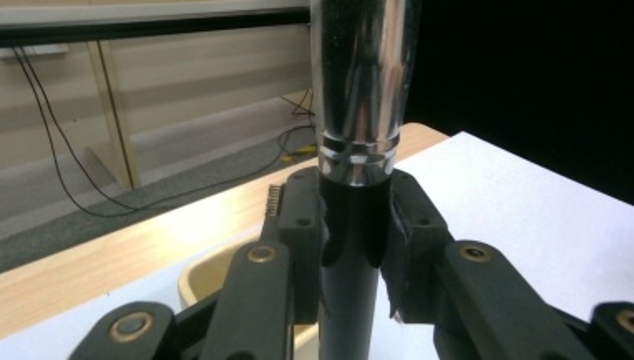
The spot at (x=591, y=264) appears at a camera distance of 40.0 centimeters.
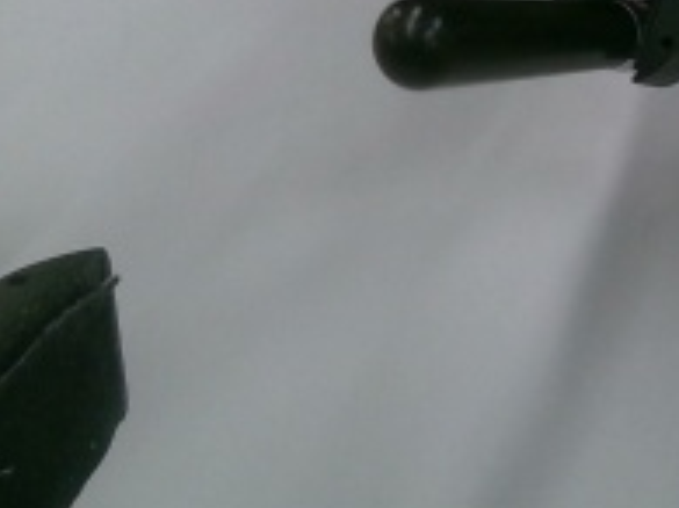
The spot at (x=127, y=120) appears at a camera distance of 32.0 centimeters.
